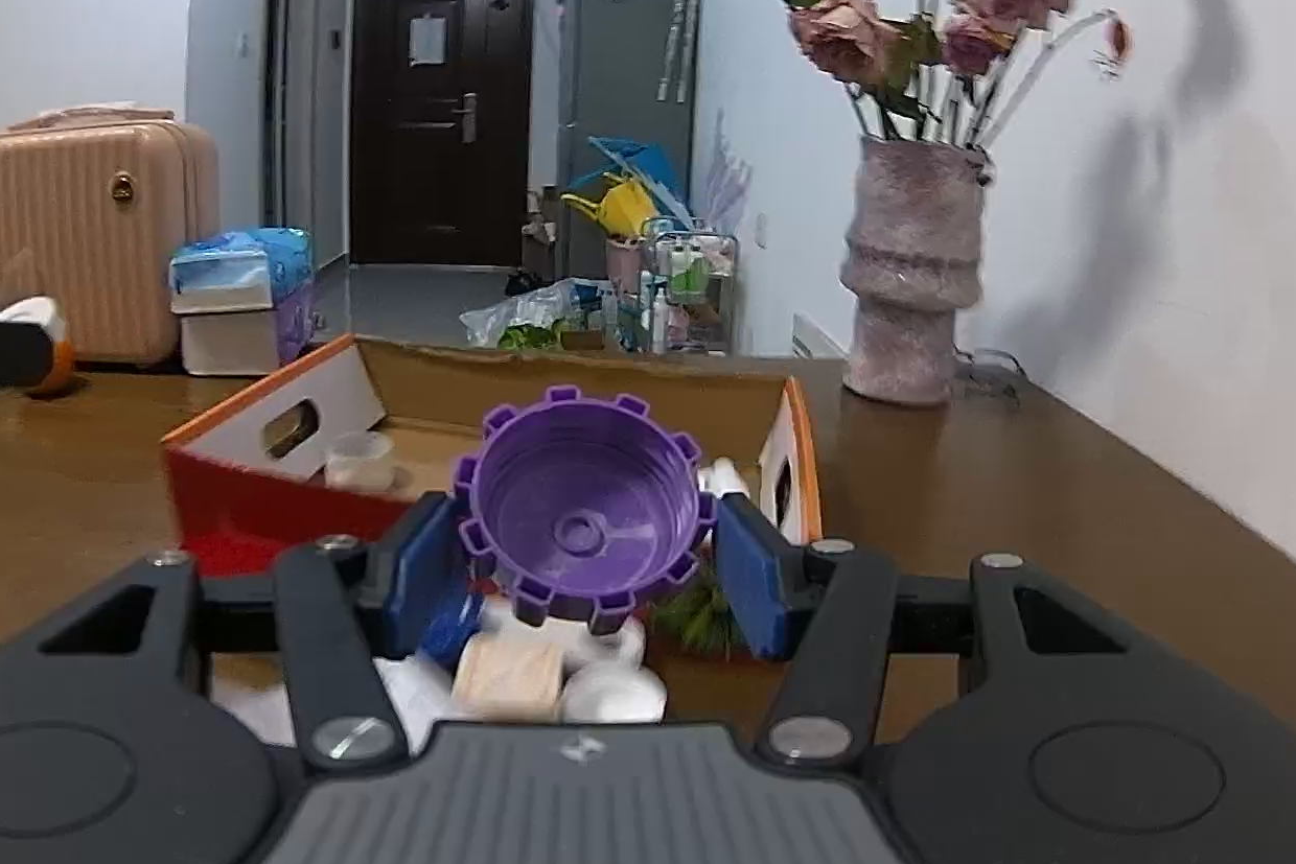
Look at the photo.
Looking at the picture, what's the actual width of the purple toothed cap at [581, 524]?
~4.5 cm.

How far does the brown wooden table at [7, 491] sit from the purple toothed cap at [581, 524]?
~48.2 cm.

